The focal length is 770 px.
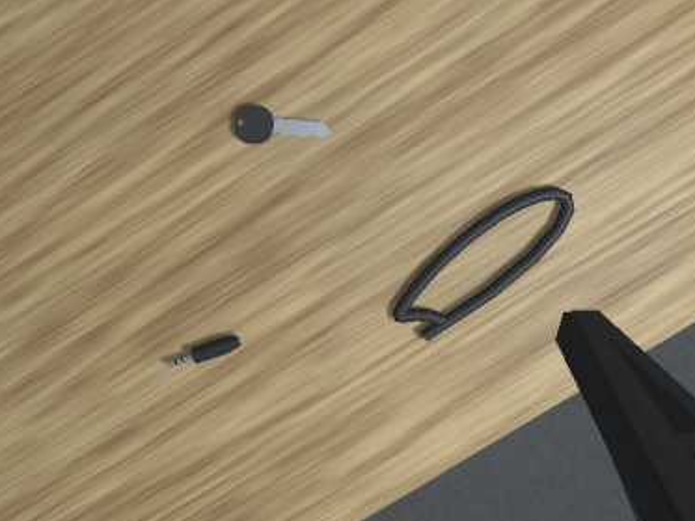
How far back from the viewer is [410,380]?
414mm

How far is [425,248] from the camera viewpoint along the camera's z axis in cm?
39.8

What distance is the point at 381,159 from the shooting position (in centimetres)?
38.4

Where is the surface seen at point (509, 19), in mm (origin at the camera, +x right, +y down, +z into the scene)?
(78, -117, 377)

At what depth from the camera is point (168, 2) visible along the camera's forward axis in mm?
353

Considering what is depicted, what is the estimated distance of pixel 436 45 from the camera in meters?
0.375

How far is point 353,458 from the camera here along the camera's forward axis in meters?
0.421

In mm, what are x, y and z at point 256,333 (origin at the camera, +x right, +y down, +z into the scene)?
(-47, 38, 397)

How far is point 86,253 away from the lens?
1.234ft

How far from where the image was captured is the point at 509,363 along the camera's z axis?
0.419m
